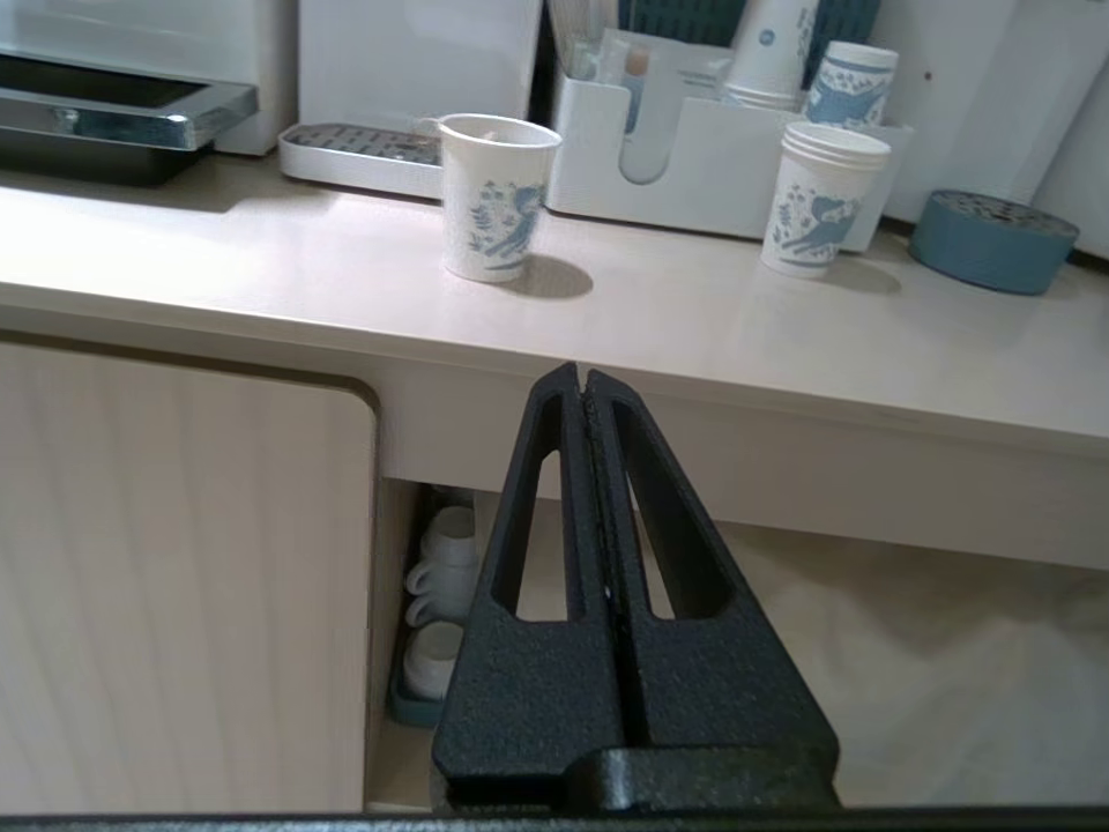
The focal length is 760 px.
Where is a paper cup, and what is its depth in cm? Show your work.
Pixel: (498, 151)
Edge pixels: (443, 198), (543, 198)
Apparent size = 543 - 443 = 100 px
Actual size ~ 6.1 cm
Depth = focal length * actual size / apparent size = 760 * 6.1 / 100 = 46.4 cm
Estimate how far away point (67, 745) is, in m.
0.63
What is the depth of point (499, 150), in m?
0.43
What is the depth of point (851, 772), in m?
0.74
